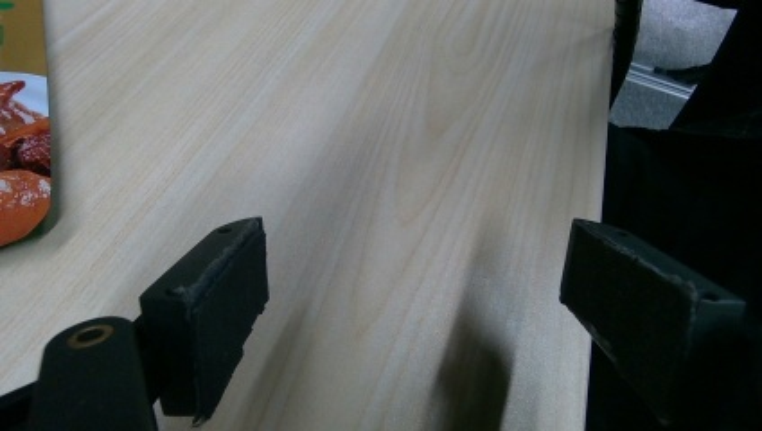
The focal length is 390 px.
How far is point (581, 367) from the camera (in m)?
0.120
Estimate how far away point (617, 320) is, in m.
0.078
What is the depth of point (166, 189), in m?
0.135
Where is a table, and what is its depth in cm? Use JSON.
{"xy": [432, 115], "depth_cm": 16.4}
